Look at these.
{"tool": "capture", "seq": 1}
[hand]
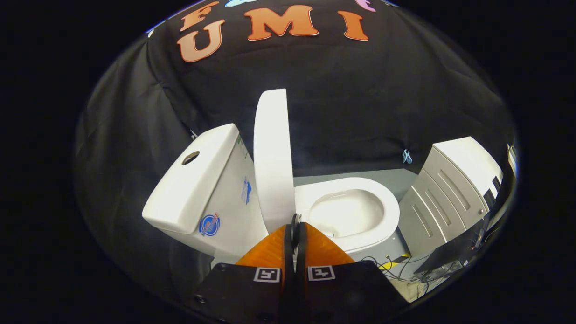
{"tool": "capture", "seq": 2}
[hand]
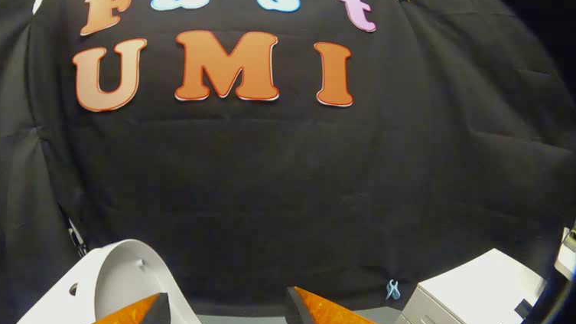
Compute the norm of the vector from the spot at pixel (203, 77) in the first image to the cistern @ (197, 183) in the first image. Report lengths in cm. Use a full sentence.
The spot at pixel (203, 77) in the first image and the cistern @ (197, 183) in the first image sit about 83.2 centimeters from each other.
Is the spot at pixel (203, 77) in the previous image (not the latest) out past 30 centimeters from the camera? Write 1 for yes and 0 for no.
1
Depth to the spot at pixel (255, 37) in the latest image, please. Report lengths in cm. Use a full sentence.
The camera depth at the spot at pixel (255, 37) in the latest image is 83.1 centimeters.
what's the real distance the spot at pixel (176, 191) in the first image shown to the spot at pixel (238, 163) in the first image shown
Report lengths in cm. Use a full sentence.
The distance from the spot at pixel (176, 191) in the first image shown to the spot at pixel (238, 163) in the first image shown is 21.2 centimeters.
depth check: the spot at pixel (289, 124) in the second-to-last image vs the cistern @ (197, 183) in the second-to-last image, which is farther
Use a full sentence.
Of the spot at pixel (289, 124) in the second-to-last image and the cistern @ (197, 183) in the second-to-last image, the one with the larger depth is the spot at pixel (289, 124) in the second-to-last image.
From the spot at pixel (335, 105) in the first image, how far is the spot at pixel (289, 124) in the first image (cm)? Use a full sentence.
The spot at pixel (335, 105) in the first image and the spot at pixel (289, 124) in the first image are 32.1 centimeters apart.
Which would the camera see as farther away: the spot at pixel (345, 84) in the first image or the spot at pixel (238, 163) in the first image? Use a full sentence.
Of the spot at pixel (345, 84) in the first image and the spot at pixel (238, 163) in the first image, the more distant from the viewpoint is the spot at pixel (345, 84) in the first image.
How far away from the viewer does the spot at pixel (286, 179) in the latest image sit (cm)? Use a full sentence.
The camera depth at the spot at pixel (286, 179) in the latest image is 95.7 centimeters.
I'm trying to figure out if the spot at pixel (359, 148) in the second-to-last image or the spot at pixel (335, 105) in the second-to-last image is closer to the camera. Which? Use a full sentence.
Comparing the spot at pixel (359, 148) in the second-to-last image with the spot at pixel (335, 105) in the second-to-last image, the nearer to the camera is the spot at pixel (335, 105) in the second-to-last image.
